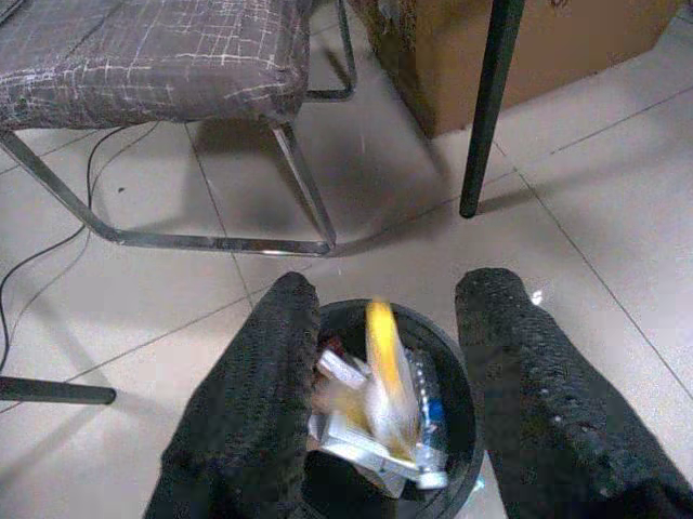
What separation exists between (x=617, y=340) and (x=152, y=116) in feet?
2.333

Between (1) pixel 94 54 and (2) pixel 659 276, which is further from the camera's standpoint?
(2) pixel 659 276

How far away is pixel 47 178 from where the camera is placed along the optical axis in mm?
632

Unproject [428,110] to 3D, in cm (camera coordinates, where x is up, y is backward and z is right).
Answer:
(27.9, -82.3, 14.6)

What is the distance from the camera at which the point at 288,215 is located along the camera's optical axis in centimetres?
83.4

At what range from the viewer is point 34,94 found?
467mm

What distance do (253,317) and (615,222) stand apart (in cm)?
81.5

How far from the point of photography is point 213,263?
2.688 feet

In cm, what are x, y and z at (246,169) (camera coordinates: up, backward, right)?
(18.1, -88.4, -20.7)

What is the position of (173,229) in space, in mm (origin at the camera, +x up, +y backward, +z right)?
(59, -861, -344)

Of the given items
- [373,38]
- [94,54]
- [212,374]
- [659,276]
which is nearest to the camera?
[212,374]

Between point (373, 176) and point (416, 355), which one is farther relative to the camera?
point (373, 176)

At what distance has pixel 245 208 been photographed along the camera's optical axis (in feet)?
2.798

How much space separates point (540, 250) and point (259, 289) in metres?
0.491

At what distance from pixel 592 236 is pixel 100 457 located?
897 mm

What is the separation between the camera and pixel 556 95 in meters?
0.856

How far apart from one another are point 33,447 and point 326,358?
0.587 metres

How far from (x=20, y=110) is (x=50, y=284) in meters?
0.487

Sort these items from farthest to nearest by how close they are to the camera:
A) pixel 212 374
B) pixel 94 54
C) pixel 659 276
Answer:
pixel 659 276
pixel 94 54
pixel 212 374

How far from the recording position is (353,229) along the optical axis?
0.811m

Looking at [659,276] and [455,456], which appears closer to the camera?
[455,456]

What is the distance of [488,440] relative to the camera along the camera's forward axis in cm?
7.3

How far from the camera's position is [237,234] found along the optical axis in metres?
0.837
